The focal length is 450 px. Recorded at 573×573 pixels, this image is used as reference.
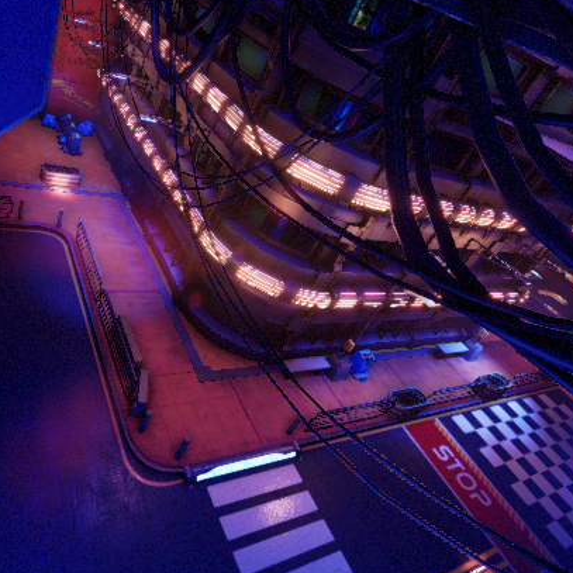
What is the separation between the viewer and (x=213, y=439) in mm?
16329

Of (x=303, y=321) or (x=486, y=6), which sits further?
(x=303, y=321)

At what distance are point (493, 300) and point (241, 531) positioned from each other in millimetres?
13563

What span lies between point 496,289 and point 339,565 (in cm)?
1817

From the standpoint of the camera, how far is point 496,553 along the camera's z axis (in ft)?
61.9

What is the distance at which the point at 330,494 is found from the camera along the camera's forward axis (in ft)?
56.5

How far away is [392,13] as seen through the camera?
444 cm

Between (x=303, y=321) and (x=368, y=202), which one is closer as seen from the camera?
(x=368, y=202)

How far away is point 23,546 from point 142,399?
5.31 metres

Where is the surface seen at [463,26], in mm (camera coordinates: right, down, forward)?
(1511, -2287, 4139)

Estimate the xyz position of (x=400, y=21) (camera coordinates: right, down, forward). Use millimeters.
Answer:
(1051, -2533, 4422)

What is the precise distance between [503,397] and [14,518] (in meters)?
25.8

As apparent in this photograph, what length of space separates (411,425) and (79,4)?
3168 cm

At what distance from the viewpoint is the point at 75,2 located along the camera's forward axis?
26.8 metres

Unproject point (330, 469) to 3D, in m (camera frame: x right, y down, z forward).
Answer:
(1.53, 7.05, 18.14)

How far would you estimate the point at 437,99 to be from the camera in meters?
4.56

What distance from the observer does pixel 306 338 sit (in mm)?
22442

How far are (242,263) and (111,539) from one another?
33.1ft

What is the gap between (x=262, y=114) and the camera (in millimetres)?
16041

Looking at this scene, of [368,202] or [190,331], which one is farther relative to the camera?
[190,331]

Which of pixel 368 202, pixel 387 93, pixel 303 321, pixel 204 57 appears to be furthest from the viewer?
pixel 303 321

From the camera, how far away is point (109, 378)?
53.0 feet

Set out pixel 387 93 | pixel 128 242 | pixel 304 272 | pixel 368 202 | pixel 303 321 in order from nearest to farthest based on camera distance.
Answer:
pixel 387 93 → pixel 368 202 → pixel 304 272 → pixel 303 321 → pixel 128 242
